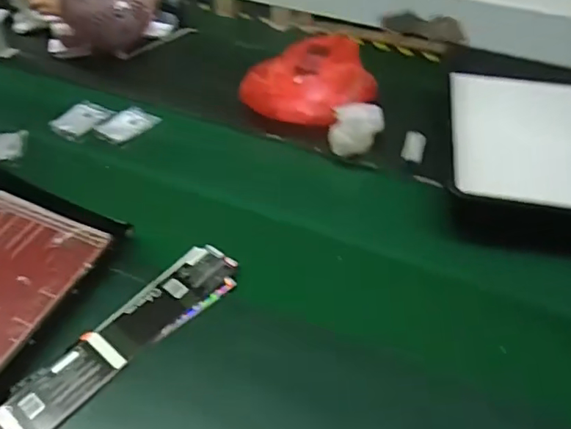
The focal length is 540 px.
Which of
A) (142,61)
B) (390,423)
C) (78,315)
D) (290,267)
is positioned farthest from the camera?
(142,61)

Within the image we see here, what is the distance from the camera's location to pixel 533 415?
0.827 metres

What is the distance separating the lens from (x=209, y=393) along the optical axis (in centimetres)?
98.1

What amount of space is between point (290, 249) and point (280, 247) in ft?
0.063

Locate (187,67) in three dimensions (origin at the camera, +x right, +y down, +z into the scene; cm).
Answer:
(-26.3, -39.3, 144.7)

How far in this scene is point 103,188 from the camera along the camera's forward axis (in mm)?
1032

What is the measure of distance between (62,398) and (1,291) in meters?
0.191

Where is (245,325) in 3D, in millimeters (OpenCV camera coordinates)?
(-76, 210, 1023)

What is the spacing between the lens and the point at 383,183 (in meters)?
1.044

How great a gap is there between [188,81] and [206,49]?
97mm

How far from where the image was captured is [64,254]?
2.846 feet

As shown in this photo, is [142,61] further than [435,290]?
Yes

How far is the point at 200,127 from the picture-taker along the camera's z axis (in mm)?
1190

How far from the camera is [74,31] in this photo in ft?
4.263

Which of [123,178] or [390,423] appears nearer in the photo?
[390,423]

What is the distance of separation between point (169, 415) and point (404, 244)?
1.716 ft

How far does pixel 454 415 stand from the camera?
90.4cm

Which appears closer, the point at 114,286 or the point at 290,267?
the point at 114,286

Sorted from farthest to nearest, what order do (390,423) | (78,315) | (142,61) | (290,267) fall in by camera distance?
(142,61)
(290,267)
(390,423)
(78,315)

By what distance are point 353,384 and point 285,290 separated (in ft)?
0.701

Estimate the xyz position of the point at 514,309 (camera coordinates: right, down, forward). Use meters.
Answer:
(0.377, 0.157, 0.890)

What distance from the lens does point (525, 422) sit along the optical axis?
83.3cm

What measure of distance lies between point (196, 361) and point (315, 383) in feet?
0.737
